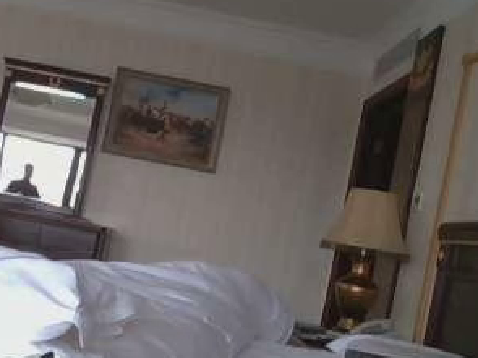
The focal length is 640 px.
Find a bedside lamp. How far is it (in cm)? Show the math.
Pixel: (367, 225)
Opposite edges: (354, 188), (374, 299)
Apparent span = √((374 − 354)² + (299 − 188)²) = 113 px
Real span ≈ 55.6 cm
Distance = focal length × real span ÷ apparent span = 640 × 55.6 ÷ 113 = 314.9 cm
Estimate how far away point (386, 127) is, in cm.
421.6
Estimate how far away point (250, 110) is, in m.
4.479
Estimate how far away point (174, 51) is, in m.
4.477
